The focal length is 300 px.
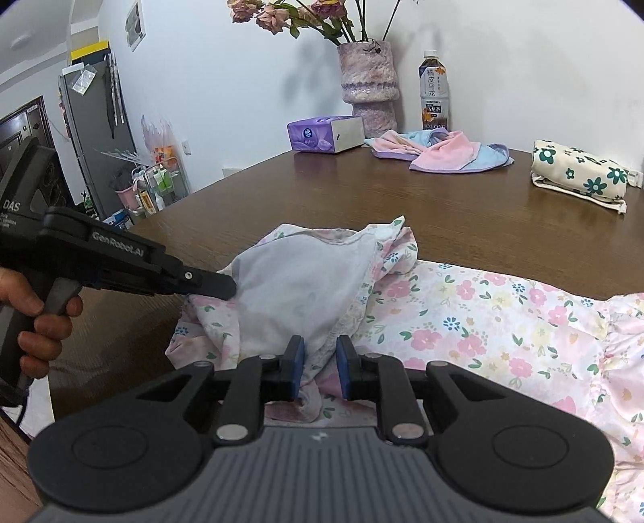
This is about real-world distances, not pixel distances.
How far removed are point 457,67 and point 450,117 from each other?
12.7 centimetres

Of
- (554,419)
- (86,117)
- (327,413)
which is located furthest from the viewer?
(86,117)

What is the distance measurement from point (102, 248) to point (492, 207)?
362mm

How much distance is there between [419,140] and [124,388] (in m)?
0.543

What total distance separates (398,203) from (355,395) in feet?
0.928

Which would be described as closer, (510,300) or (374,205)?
(510,300)

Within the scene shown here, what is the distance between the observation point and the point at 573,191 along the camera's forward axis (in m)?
0.303

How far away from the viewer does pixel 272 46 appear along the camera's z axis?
78.3 centimetres

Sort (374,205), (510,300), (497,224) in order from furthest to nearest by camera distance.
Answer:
(374,205) → (497,224) → (510,300)

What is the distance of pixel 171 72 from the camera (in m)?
1.214

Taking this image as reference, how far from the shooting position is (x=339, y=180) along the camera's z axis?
1.408 feet

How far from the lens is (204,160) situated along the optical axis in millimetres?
1444

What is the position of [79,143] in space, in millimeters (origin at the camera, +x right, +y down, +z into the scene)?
(-2058, -1101, 1753)

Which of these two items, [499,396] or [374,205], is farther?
[374,205]

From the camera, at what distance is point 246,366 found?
0.087m

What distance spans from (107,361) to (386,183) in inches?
15.18

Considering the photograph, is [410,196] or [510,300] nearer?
[510,300]

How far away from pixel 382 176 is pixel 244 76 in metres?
0.875

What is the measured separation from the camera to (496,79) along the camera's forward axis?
1.516 feet

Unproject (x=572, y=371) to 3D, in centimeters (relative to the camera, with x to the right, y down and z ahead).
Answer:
(12.9, 5.1, 10.8)

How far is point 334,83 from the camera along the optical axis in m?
0.739

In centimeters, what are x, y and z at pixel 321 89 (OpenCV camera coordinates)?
(-0.2, -54.6, 77.8)

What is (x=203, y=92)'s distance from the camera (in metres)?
1.137
